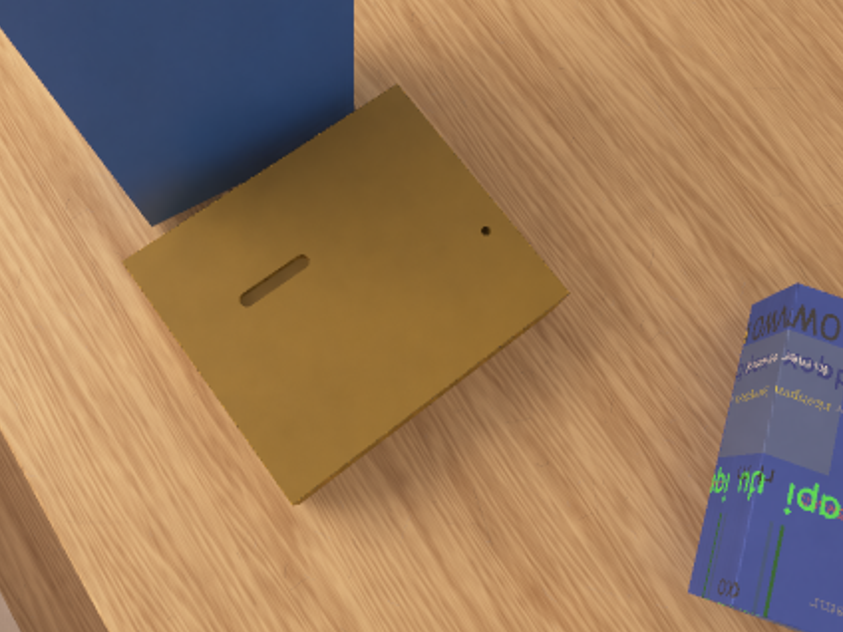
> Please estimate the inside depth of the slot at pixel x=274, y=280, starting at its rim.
approximately 0.5 centimeters
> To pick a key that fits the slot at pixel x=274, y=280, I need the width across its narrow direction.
approximately 0.7 centimeters
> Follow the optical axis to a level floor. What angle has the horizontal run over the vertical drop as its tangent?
approximately 14 degrees
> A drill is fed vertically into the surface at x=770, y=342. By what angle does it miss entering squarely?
approximately 90 degrees
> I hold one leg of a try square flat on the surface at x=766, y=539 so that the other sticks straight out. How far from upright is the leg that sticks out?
approximately 0 degrees
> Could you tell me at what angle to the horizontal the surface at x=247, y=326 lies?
approximately 0 degrees
